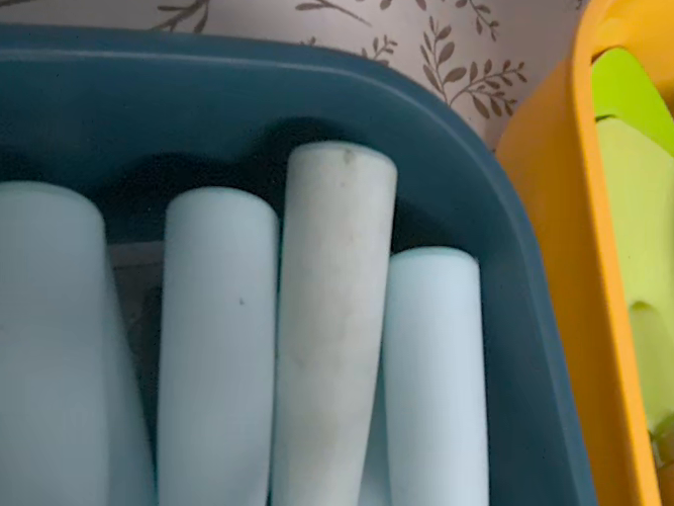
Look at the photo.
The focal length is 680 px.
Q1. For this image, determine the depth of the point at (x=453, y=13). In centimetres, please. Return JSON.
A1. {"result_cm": 25.7}

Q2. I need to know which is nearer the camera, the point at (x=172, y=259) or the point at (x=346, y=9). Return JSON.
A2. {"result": "point at (x=172, y=259)"}

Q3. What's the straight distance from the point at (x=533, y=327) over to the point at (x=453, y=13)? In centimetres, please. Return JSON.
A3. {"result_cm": 14.0}

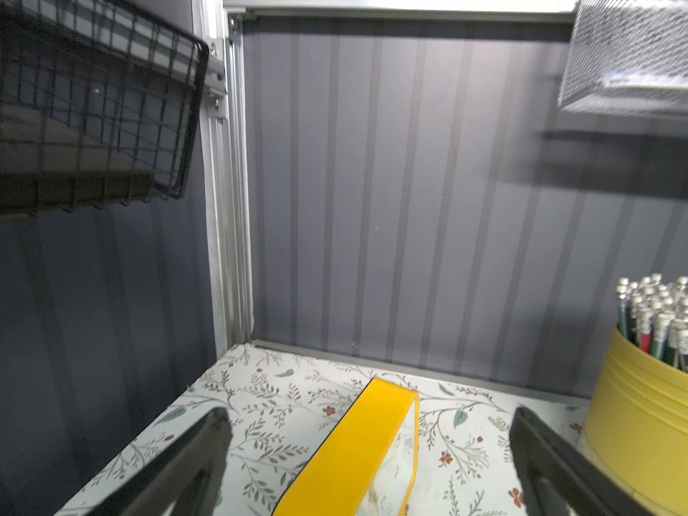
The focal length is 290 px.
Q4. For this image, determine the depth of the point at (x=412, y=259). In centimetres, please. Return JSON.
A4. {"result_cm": 42.7}

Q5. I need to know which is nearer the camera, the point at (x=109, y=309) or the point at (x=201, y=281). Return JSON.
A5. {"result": "point at (x=109, y=309)"}

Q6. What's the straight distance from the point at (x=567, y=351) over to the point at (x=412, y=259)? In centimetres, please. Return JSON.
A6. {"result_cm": 26.4}

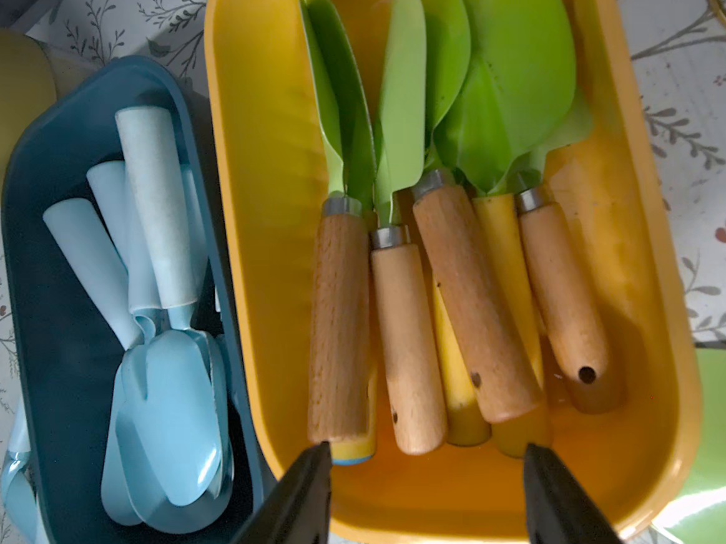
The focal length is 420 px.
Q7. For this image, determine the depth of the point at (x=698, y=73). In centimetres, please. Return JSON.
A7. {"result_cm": 14.6}

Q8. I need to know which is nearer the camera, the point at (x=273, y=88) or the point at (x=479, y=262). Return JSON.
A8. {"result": "point at (x=479, y=262)"}

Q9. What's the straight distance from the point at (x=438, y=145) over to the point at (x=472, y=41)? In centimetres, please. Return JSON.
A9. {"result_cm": 4.1}

